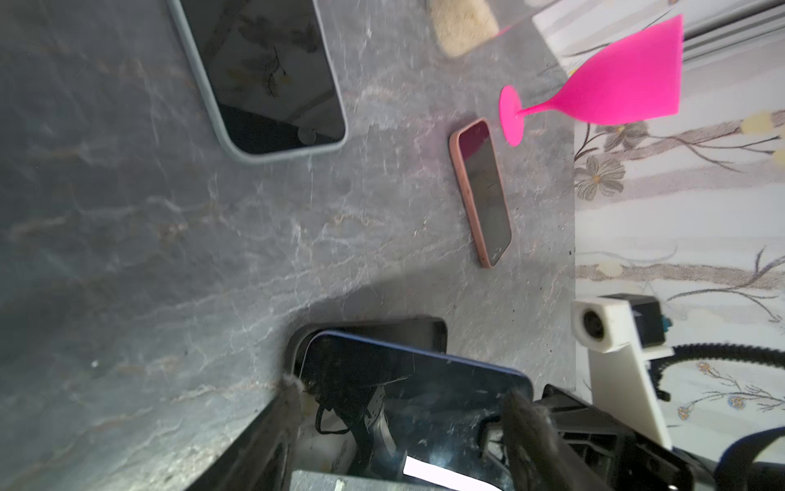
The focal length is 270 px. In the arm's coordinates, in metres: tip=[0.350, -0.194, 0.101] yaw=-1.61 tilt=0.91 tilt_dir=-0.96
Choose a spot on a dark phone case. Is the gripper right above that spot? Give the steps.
Dark phone case: pixel (421, 333)
Going straight down, the gripper lands at: (283, 342)
Gap right in the image ≈ 0.115 m
Gap up in the image ≈ -0.017 m (measured parallel to the ground, though from here the point appears above the landing spot)
Image right, in the arm's axes = (cos(yaw), sin(yaw)) = (cos(-1.61), sin(-1.61)) = (-0.039, -0.999)
Image up, in the arm's axes = (-sin(yaw), cos(yaw)) = (0.999, -0.039)
Move = gap right · image right + gap up · image up = 0.115 · (-0.039, -0.999) + (-0.017) · (0.999, -0.039) = (-0.021, -0.114) m
Goal = tip + move = (0.350, -0.194) + (-0.021, -0.114) = (0.329, -0.308) m
Distance to move = √((-0.021)² + (-0.114)²) = 0.116 m
Lined up (within 0.02 m)? 0.116 ≥ 0.02, so no
